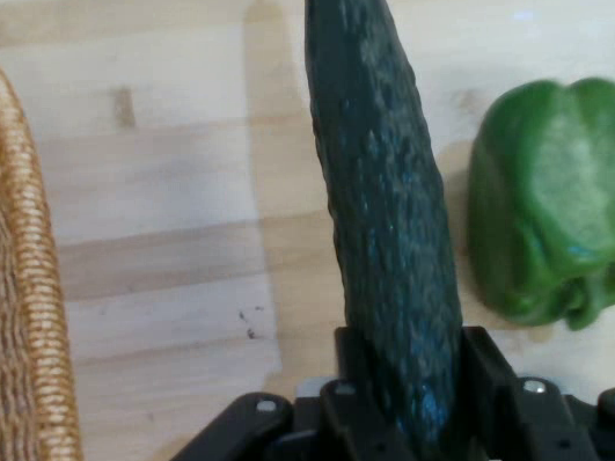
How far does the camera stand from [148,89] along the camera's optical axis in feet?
1.003

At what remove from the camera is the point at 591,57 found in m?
0.328

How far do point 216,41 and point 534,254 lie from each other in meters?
0.170

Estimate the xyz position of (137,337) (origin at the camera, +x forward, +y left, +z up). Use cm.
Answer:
(26.9, 6.6, -4.2)

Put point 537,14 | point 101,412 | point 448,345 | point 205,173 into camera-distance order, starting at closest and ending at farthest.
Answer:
point 448,345, point 101,412, point 205,173, point 537,14

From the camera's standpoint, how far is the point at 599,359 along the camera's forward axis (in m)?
0.279

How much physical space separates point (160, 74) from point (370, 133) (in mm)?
170

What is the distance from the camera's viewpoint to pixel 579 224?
233 millimetres

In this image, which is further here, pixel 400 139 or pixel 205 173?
pixel 205 173

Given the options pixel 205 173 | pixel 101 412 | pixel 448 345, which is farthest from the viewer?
pixel 205 173

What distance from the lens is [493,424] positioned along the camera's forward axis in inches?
5.58

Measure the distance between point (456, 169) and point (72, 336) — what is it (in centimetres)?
17.2

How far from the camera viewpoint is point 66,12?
31.7 centimetres

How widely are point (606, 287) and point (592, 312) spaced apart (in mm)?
10

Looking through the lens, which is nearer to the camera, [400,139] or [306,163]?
[400,139]

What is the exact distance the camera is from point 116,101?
0.303 meters

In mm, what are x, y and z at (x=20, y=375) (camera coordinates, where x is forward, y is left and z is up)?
(250, 104, -53)

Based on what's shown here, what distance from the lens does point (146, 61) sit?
311mm

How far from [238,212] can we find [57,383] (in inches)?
4.64

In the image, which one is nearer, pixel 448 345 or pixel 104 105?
pixel 448 345

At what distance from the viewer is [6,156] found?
0.693 ft

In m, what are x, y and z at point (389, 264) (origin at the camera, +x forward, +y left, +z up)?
(0.162, -0.019, -0.008)

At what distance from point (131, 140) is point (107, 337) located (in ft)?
0.278
